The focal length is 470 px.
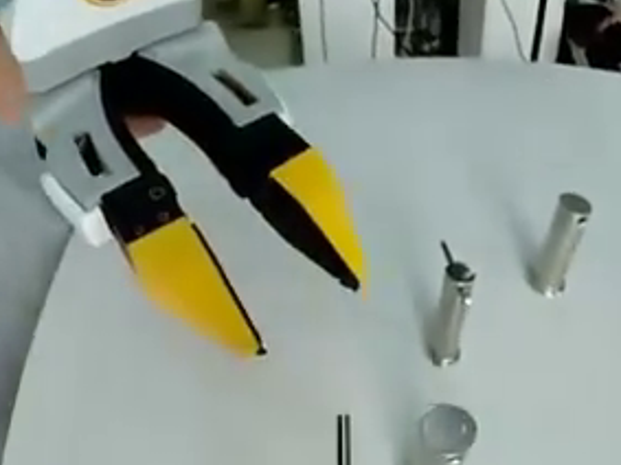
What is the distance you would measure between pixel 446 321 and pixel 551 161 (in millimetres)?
247

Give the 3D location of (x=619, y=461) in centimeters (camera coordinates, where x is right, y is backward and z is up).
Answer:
(15.7, -17.3, -10.4)

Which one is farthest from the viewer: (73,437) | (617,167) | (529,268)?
(617,167)

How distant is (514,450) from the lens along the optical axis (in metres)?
0.19

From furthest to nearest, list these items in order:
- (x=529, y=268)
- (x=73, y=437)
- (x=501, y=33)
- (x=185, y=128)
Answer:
(x=501, y=33)
(x=529, y=268)
(x=73, y=437)
(x=185, y=128)

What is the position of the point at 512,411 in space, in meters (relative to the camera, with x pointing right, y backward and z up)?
(0.102, -0.204, -0.085)

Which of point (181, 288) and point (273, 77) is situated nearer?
point (181, 288)

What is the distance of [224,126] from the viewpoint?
0.550 ft

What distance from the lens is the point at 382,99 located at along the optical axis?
1.545 feet

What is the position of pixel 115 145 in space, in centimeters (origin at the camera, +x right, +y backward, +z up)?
(-6.6, -15.0, 3.3)

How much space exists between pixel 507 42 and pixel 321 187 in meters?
2.16

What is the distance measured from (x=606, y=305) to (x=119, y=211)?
0.895 ft

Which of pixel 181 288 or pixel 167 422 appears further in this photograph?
pixel 167 422

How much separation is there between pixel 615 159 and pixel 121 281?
441mm

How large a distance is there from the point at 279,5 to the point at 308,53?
1.68 m

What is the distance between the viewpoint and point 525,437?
19.2cm

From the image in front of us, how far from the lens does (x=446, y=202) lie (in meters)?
0.33

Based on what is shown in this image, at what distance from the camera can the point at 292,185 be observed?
154 millimetres

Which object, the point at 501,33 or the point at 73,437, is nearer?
the point at 73,437

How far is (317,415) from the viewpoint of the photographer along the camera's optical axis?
0.700ft

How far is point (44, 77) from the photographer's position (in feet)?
0.48

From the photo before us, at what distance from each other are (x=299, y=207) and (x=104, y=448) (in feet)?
0.55

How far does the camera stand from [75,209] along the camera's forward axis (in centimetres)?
14.0
